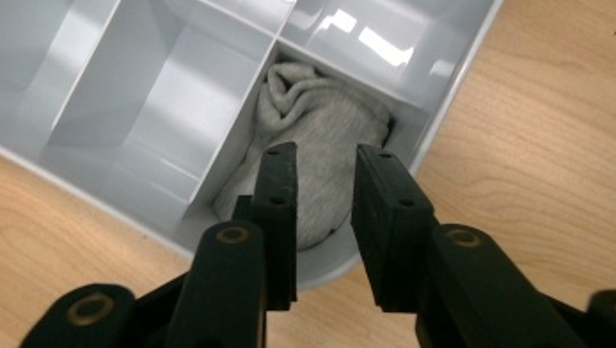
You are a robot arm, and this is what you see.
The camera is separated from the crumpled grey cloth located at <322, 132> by 6 inches.
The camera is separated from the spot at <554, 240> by 8 inches.
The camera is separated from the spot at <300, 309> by 8 inches.
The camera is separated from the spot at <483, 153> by 8 inches.
